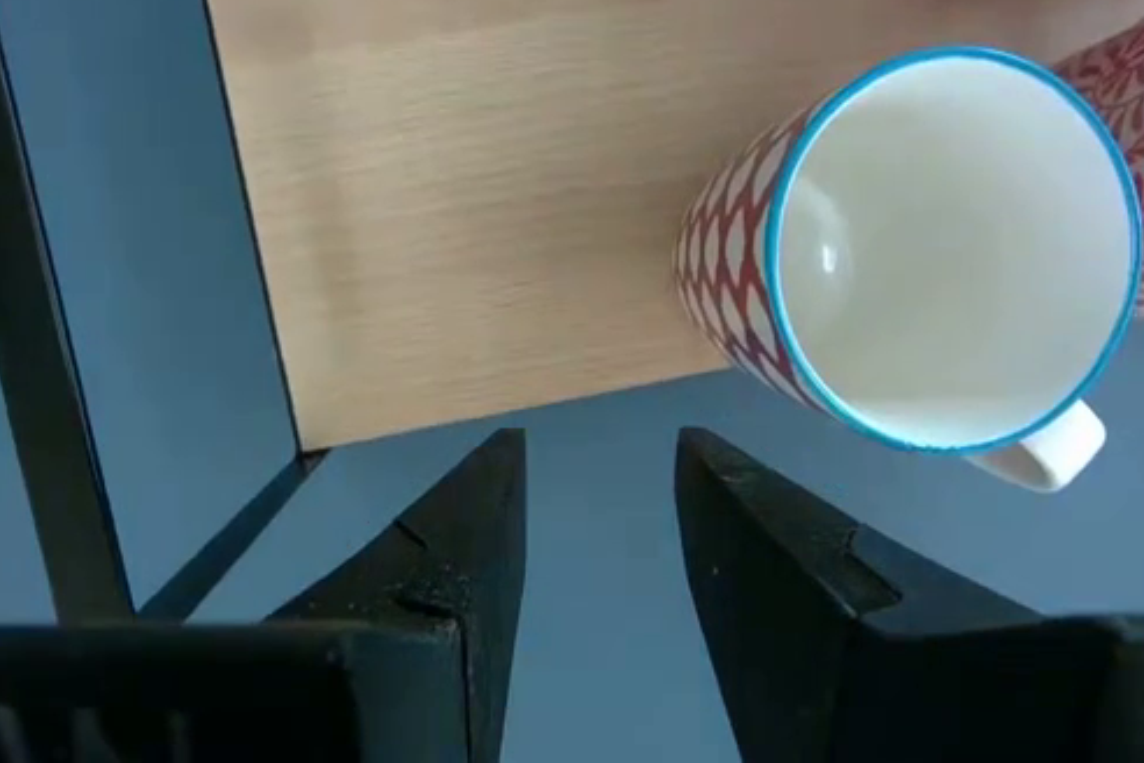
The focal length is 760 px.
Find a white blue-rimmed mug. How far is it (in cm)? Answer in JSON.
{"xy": [973, 275], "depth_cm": 17.4}
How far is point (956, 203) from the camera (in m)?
0.180
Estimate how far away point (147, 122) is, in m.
0.275
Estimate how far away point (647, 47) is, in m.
0.250
